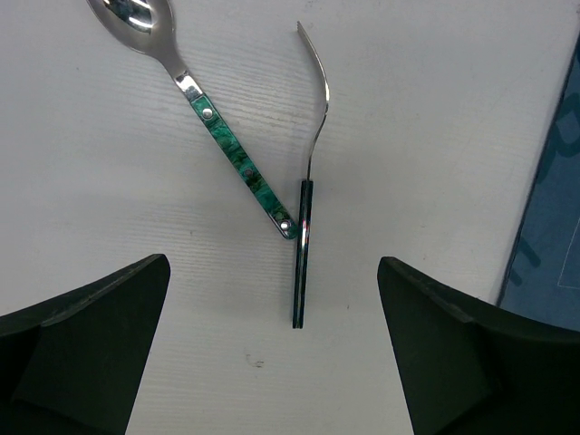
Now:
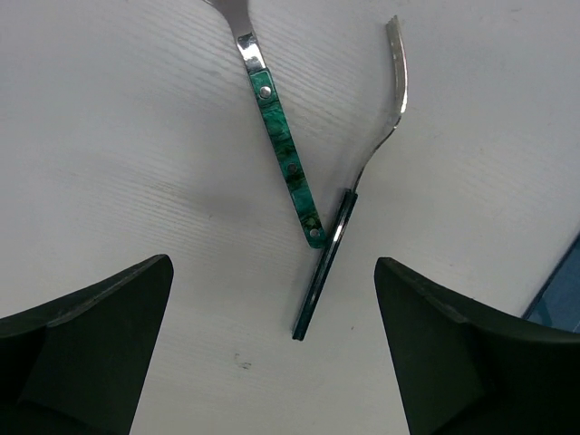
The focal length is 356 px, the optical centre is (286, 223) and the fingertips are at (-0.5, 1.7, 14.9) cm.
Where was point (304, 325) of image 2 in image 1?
[300, 313]
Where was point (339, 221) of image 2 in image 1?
[303, 209]
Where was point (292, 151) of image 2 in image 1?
[244, 158]
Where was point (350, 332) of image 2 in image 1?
[346, 311]
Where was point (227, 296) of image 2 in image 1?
[224, 300]
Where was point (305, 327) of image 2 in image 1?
[301, 314]
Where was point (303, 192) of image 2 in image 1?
[264, 191]
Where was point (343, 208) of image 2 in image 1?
[303, 197]
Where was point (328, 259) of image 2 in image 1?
[303, 246]
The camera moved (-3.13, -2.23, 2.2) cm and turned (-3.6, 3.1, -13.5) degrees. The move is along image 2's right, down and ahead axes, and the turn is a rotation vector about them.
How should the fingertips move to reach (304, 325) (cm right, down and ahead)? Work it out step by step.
In image 1: (300, 313)
Lens distortion: small
With the camera's turn undone = (300, 313) rotated by (3.6, -3.1, 13.5) degrees = (262, 288)
Disparity in x = 262 − 304 = -42 px
Pixels from centre = 262 − 286 = -24 px
Depth = (focal length × move right − pixels from centre × move ahead) ÷ disparity = (356 × (-3.13) − (-24) × 2.2) ÷ (-42) = (-1114.28 − (-52.8)) ÷ (-42) = -1061.48 ÷ (-42) = 25.3 cm
Right of the camera = (x − centre x) × depth ÷ focal length = (304 − 286) × 25.3 ÷ 356 = 1.3 cm
Down from the camera = (y − centre y) × depth ÷ focal length = (325 − 223) × 25.3 ÷ 356 = 7.2 cm
Offset = (right, down, depth) − fingertips = (1.3, 7.2, 25.3) − (-0.5, 1.7, 14.9) = (1.8, 5.5, 10.4) cm
Between the fingers? no
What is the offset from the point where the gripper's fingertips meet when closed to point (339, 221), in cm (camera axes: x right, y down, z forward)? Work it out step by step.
In image 1: (303, 209)
Lens distortion: small
With the camera's turn undone = (303, 209) rotated by (3.6, -3.1, 13.5) degrees = (289, 189)
Disparity in x = 289 − 339 = -50 px
Pixels from centre = 289 − 286 = 3 px
Depth = (focal length × move right − pixels from centre × move ahead) ÷ disparity = (356 × (-3.13) − 3 × 2.2) ÷ (-50) = (-1114.28 − 6.6) ÷ (-50) = -1120.88 ÷ (-50) = 22.4 cm
Right of the camera = (x − centre x) × depth ÷ focal length = (339 − 286) × 22.4 ÷ 356 = 3.3 cm
Down from the camera = (y − centre y) × depth ÷ focal length = (221 − 223) × 22.4 ÷ 356 = -0.1 cm
Offset = (right, down, depth) − fingertips = (3.3, -0.1, 22.4) − (-0.5, 1.7, 14.9) = (3.8, -1.8, 7.5) cm
Between the fingers? no
